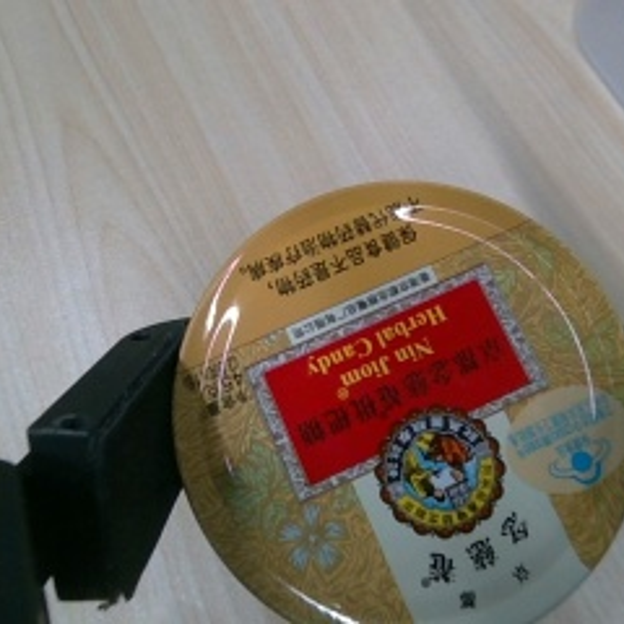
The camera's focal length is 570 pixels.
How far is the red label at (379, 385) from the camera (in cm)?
8.1
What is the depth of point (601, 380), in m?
0.080
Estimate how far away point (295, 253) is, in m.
0.083
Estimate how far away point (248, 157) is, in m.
0.176
